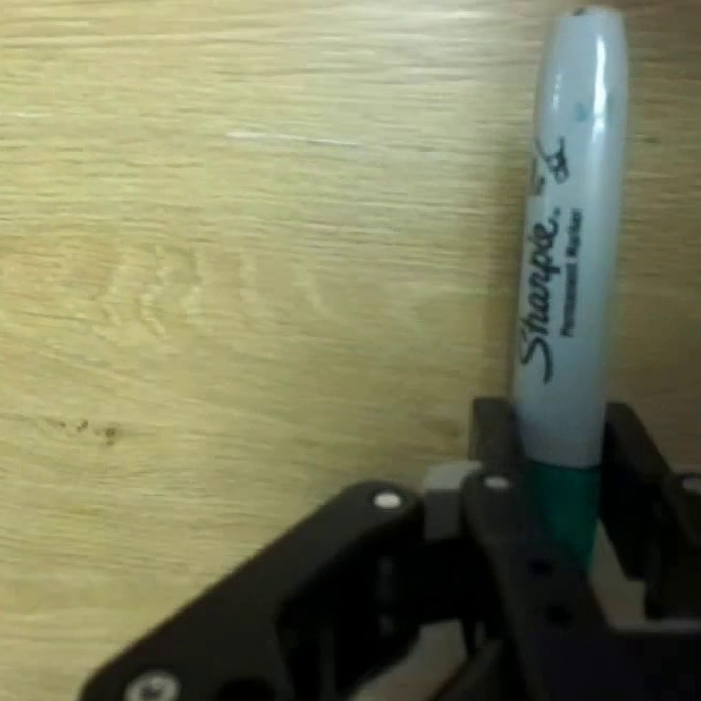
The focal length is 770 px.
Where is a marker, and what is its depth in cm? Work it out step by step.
Location: (581, 106)
Edge pixels: (520, 279), (614, 286)
Size in the image = √((614 − 520)² + (286 − 279)²) = 94 px
Real size ≈ 1.8 cm
Depth = focal length × real size / size in the image = 770 × 1.8 / 94 = 14.7 cm
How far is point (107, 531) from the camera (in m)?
0.302
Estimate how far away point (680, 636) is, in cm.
9.7
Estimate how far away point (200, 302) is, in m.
0.267
